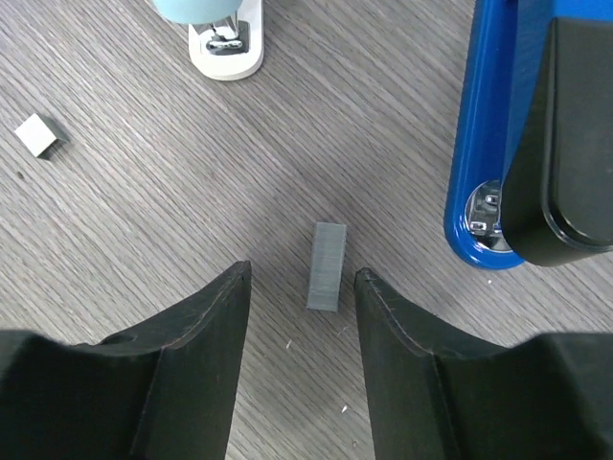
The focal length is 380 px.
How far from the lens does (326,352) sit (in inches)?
6.02

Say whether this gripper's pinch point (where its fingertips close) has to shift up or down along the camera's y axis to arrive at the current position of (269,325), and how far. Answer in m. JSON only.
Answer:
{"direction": "down", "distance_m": 0.021}

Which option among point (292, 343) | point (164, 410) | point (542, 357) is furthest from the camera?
point (292, 343)

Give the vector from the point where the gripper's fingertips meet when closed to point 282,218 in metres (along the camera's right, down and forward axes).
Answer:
(-0.008, -0.022, 0.005)

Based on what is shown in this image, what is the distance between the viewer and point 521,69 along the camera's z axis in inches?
4.48

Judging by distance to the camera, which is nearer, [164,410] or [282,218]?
[164,410]

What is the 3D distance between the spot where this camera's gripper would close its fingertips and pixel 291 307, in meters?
0.01

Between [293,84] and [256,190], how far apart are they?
46 millimetres

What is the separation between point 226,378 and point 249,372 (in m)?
0.05

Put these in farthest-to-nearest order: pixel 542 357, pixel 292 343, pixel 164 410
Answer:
pixel 292 343, pixel 164 410, pixel 542 357

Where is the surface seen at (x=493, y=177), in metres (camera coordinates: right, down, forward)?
(0.071, -0.020, 0.142)

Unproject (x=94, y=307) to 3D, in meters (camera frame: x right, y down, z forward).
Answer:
(-0.091, 0.033, 0.158)

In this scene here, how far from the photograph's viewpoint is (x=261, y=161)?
155 mm

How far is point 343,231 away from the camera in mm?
152

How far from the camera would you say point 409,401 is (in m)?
0.07

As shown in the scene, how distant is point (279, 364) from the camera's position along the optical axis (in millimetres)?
154

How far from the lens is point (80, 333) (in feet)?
0.52

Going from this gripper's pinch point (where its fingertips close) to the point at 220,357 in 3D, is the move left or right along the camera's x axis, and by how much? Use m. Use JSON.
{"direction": "left", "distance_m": 0.021}

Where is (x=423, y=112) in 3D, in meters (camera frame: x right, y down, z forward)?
(0.047, -0.048, 0.153)

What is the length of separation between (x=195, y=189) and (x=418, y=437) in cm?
12.3

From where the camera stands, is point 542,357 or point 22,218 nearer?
point 542,357

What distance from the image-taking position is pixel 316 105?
0.15m

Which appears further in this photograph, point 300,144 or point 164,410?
point 300,144

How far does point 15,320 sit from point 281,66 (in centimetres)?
15.7

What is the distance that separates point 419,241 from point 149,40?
142 millimetres

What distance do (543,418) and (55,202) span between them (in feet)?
0.60

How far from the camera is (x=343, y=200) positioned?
15.4cm
